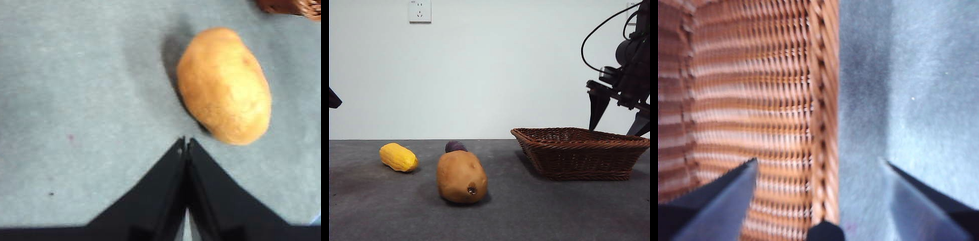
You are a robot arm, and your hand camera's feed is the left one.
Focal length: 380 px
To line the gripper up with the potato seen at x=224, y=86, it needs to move 2.7 cm to the right.
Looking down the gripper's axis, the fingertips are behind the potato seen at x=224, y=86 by 13.2 cm.
